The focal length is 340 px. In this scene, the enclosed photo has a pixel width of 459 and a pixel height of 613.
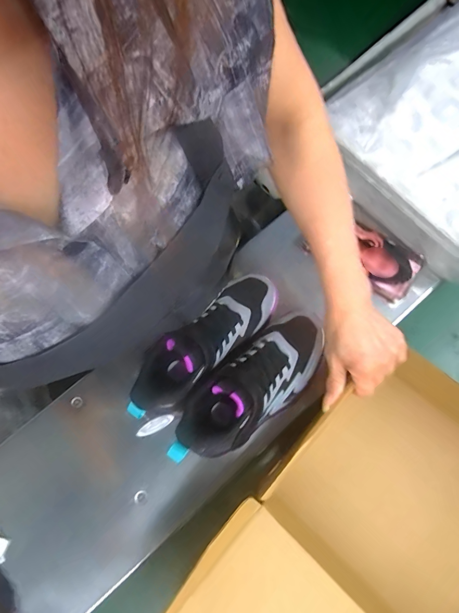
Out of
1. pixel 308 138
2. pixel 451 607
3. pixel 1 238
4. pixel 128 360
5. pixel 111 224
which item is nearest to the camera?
pixel 1 238

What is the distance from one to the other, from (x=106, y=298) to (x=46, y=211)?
0.067 metres

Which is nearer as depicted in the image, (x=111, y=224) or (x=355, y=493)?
(x=111, y=224)

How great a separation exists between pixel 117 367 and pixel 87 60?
1.825ft

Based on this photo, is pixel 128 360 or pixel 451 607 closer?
pixel 451 607

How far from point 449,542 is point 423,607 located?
0.258ft

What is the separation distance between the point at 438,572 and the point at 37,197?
56.1cm

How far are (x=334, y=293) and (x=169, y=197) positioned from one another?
22.0 centimetres

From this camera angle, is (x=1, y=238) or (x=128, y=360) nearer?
(x=1, y=238)

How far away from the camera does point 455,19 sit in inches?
20.27

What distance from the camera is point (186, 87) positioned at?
0.582ft

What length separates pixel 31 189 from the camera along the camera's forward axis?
6.16 inches

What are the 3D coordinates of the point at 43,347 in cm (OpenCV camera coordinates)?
(-11.4, 2.6, 21.3)

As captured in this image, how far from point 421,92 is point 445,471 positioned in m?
0.508

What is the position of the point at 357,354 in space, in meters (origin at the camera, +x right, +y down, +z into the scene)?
(0.131, 0.049, 0.353)

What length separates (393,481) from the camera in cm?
44.9

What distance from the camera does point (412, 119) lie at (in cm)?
47.0

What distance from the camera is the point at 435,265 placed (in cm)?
48.2

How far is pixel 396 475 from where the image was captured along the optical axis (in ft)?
1.473

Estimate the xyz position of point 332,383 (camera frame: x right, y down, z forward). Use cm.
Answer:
(11.3, 8.5, 37.9)

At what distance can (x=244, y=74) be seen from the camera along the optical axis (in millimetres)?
213

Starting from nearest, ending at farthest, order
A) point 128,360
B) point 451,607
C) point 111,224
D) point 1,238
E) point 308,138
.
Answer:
point 1,238 → point 111,224 → point 308,138 → point 451,607 → point 128,360

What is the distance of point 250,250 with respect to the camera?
565 mm
